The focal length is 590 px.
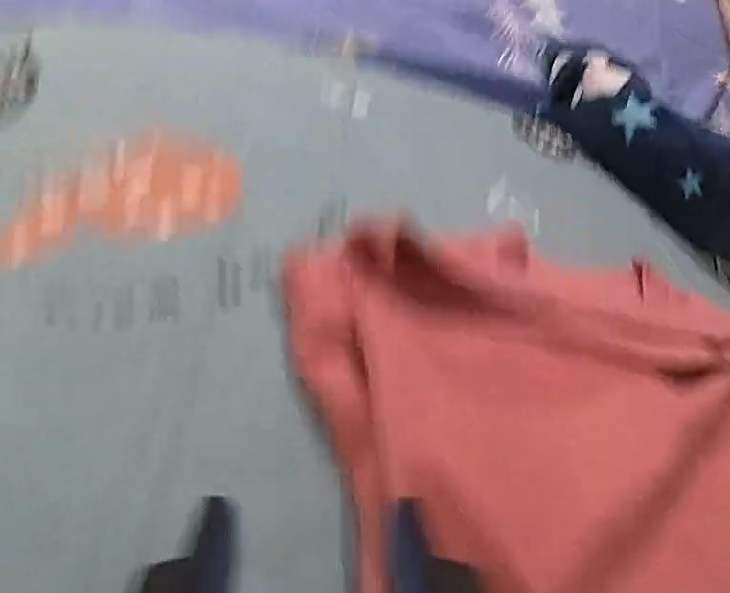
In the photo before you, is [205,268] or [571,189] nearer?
[205,268]

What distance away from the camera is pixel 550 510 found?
0.648 feet

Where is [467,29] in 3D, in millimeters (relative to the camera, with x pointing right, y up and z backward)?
(171, 435, -877)

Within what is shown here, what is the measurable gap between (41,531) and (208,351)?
0.10 metres

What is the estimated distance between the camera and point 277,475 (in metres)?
0.20

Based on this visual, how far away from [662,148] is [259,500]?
19.83 inches

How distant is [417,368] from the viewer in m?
0.23

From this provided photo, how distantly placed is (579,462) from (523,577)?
65 mm

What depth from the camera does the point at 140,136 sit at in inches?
15.52

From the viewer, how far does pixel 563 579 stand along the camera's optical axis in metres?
0.17

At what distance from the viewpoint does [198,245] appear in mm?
287

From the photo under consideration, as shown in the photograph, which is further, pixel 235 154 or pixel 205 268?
pixel 235 154

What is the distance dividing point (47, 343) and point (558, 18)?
108.9 centimetres

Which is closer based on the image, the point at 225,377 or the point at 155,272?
the point at 225,377

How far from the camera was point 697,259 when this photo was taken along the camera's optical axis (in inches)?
19.42

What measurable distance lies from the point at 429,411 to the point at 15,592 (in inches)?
6.39

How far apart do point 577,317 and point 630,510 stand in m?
0.11

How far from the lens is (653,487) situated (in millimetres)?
219

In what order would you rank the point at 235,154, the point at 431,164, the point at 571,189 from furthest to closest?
the point at 571,189, the point at 431,164, the point at 235,154

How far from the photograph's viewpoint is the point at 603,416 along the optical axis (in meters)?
0.25

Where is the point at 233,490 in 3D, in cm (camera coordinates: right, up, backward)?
(-4.5, -6.6, -18.9)

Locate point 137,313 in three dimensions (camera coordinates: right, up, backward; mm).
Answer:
(-100, -6, -247)

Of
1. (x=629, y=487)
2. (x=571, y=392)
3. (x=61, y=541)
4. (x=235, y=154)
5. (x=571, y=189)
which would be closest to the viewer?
(x=61, y=541)
